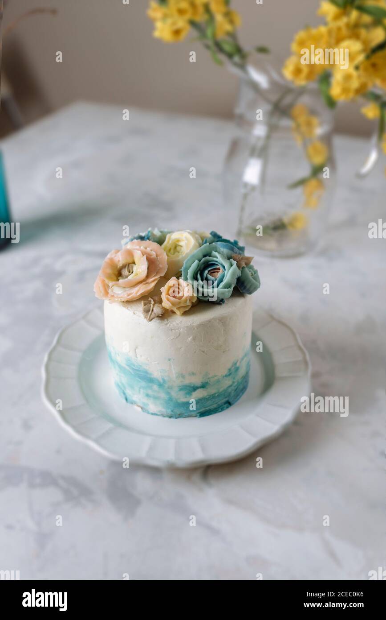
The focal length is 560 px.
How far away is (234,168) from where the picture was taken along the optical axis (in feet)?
3.55

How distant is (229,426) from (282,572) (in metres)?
0.17

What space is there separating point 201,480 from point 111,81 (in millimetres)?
1889

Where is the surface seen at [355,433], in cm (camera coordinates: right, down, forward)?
(21, 16, 72)

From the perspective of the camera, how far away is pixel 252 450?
641mm

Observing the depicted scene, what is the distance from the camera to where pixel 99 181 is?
1375mm

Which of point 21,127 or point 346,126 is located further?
point 21,127

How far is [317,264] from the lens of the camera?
1072 mm

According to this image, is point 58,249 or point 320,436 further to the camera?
point 58,249

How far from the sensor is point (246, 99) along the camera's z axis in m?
1.01

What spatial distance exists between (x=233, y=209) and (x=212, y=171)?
313 millimetres

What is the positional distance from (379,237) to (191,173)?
487 mm

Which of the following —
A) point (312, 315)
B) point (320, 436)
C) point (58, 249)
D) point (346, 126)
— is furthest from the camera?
point (346, 126)

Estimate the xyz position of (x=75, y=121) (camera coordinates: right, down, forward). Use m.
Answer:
(-0.35, -0.56, 1.68)

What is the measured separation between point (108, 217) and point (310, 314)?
1.71 ft

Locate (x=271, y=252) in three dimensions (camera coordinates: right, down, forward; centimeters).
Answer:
(15, -11, 108)

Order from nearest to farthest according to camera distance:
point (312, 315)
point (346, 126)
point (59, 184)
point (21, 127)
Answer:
1. point (312, 315)
2. point (59, 184)
3. point (346, 126)
4. point (21, 127)

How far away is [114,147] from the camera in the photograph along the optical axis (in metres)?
1.53

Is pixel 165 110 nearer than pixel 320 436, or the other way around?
pixel 320 436

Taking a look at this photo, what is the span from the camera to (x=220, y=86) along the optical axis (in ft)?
6.38

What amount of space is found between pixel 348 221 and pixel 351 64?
43 centimetres

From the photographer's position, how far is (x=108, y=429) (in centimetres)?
67

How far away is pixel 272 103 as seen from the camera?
3.25 ft
